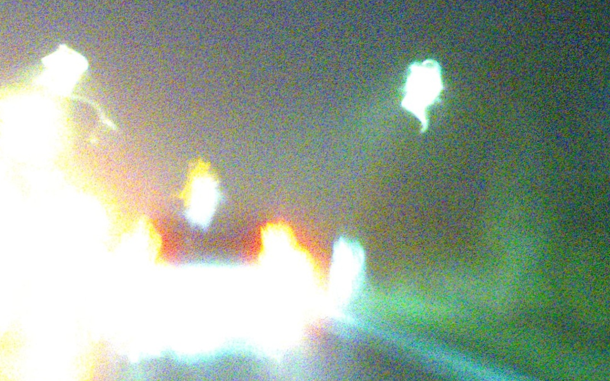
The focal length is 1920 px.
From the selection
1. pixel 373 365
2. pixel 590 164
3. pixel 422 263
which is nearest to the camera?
pixel 373 365

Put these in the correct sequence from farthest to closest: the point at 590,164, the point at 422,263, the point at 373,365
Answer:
the point at 422,263 → the point at 590,164 → the point at 373,365

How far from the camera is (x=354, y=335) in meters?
15.6

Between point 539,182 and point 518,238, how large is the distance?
126 cm

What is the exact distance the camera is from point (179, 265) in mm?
15625

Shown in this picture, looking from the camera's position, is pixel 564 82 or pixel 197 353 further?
pixel 564 82

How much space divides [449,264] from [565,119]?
618 centimetres

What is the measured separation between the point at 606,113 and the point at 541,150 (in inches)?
58.6

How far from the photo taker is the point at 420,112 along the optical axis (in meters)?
43.4

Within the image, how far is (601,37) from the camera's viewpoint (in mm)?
31402

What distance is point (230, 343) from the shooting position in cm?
1560

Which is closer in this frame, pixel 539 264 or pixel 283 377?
pixel 283 377

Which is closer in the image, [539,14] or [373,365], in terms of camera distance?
[373,365]

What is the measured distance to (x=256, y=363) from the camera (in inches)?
618

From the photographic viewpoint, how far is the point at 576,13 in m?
31.6

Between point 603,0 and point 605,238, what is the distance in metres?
5.10

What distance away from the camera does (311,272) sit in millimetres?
15814

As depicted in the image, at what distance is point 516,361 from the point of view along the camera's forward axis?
1934 centimetres

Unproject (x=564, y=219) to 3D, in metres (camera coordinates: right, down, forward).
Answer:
(4.11, 0.45, 30.36)

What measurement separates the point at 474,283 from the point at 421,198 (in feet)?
28.7

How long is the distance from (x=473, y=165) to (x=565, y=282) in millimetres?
11188

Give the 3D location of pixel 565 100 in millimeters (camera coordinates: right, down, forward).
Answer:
(4149, -1416, 30577)

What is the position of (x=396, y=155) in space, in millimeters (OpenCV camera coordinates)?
(2208, -829, 46359)
